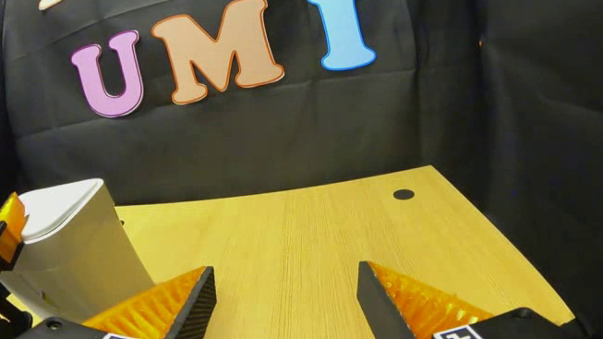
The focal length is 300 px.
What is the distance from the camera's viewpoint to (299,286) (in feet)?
1.47

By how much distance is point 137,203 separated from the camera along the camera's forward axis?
3.039 ft

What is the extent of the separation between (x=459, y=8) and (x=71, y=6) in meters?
1.31

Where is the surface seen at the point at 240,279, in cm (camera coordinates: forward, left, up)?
(48.2, 10.0, -21.4)

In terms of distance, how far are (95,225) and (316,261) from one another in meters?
0.36

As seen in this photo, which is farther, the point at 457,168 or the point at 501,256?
the point at 457,168

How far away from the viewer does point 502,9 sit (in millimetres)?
620

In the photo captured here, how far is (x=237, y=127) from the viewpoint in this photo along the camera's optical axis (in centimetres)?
84.5

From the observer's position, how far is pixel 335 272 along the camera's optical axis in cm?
47.1

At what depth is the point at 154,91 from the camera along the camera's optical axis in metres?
0.81

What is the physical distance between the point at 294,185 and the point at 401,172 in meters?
0.32

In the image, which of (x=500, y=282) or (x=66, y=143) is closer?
(x=500, y=282)

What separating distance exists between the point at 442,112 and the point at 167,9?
899 mm

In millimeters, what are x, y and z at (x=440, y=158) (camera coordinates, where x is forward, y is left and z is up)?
(883, -439, 38)

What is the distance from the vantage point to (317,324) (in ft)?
1.19

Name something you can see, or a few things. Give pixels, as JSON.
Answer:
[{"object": "white bin", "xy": [74, 249]}]

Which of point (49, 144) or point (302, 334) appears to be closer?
point (302, 334)

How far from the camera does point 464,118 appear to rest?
841 mm
